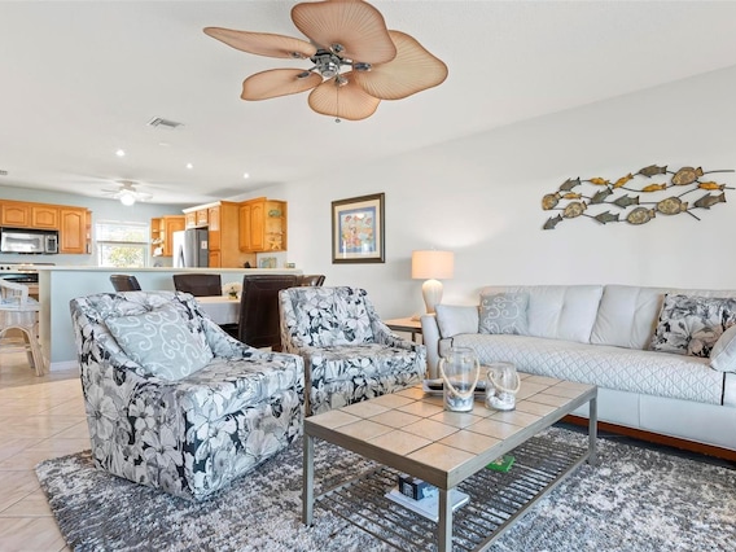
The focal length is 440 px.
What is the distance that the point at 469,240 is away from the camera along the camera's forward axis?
4.33 metres

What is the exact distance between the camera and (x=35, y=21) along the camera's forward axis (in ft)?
7.82

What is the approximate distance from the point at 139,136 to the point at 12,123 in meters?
0.99

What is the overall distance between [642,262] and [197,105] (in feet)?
12.0

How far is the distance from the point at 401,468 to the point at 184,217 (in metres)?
7.75

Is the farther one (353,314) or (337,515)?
(353,314)

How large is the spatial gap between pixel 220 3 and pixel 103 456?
2.28 m

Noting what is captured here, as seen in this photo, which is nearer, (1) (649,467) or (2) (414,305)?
(1) (649,467)

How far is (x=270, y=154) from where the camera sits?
5.00 m

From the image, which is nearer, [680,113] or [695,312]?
[695,312]

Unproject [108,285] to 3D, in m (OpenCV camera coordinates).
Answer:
(-2.86, 0.11, 4.91)

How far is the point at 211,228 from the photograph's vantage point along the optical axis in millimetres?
7206

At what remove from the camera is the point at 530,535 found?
154 cm

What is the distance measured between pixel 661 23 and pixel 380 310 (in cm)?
375

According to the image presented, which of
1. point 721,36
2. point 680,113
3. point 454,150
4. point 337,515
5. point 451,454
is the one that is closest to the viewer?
point 451,454

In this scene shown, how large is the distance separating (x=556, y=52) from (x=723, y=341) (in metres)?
1.90

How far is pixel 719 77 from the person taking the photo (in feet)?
9.56

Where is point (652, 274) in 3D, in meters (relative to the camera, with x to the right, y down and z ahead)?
(2.13, -0.01, 3.20)

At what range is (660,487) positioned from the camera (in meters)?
1.89

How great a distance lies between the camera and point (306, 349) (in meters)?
2.82

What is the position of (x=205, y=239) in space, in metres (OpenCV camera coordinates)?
(-2.67, -0.61, 7.27)

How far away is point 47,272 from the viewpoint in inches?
178

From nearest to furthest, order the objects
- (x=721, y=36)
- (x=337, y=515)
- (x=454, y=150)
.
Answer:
(x=337, y=515), (x=721, y=36), (x=454, y=150)
